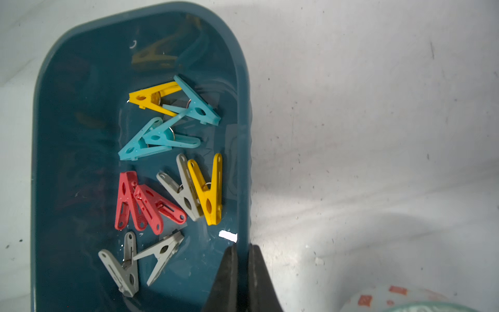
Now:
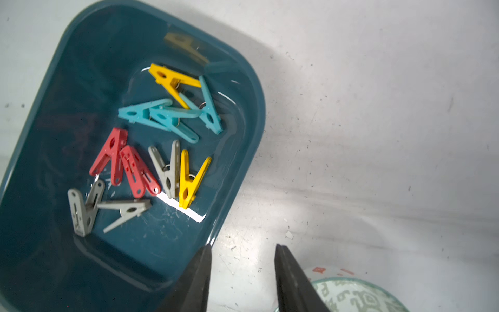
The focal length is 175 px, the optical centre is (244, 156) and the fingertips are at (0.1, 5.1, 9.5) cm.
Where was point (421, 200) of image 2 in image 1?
[447, 163]
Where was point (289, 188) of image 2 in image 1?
[298, 212]
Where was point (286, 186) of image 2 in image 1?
[293, 211]
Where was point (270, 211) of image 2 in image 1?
[288, 244]
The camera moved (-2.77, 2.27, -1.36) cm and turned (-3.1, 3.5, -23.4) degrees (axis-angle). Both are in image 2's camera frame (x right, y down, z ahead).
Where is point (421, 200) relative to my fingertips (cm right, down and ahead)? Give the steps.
Match in image 1: (447, 163)
Lens distortion: small, but non-square pixels can throw off triangulation
Depth by eye ≈ 17.4 cm
Right of the camera ≈ 17.7 cm
Down from the camera ≈ 4.2 cm
Offset = (right, down, depth) − fingertips = (17.7, 4.2, 17.4) − (0.1, 5.1, 9.5) = (17.6, -0.9, 7.9) cm
Between the fingers? no
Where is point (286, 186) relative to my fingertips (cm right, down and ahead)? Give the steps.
Match in image 1: (293, 211)
Lens distortion: small, but non-square pixels can throw off triangulation
Depth by eye ≈ 18.2 cm
Right of the camera ≈ 4.3 cm
Down from the camera ≈ 2.9 cm
Offset = (right, down, depth) − fingertips = (4.3, 2.9, 18.2) − (0.1, 5.1, 9.5) = (4.2, -2.2, 8.7) cm
Between the fingers? no
